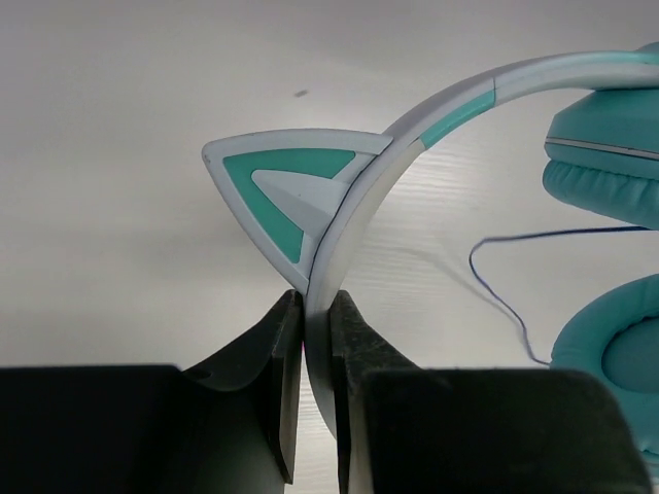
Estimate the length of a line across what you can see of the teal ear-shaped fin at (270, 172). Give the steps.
Physical size ~ 3.8 cm
Edges: (215, 141), (336, 209)
Size in the image = sqrt((336 - 215)**2 + (209 - 141)**2) = 139 px
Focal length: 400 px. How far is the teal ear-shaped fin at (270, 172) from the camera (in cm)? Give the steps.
Distance from the camera = focal length * physical size / size in the image = 400 * 3.8 / 139 = 10.9 cm
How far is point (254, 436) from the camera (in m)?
0.06
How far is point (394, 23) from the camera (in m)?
0.32
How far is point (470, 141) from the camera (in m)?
0.35
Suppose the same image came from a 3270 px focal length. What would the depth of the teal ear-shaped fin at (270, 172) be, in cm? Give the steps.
Distance from the camera = focal length * physical size / size in the image = 3270 * 3.8 / 139 = 89.4 cm
